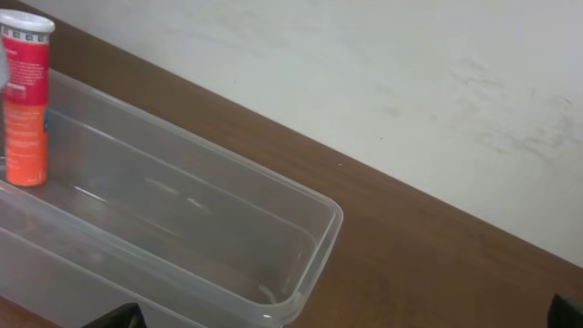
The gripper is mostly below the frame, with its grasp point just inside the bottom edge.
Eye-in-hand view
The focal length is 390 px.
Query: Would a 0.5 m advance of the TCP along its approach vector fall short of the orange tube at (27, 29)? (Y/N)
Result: N
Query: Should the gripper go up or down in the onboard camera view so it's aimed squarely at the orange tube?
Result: up
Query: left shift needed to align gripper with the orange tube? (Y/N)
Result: Y
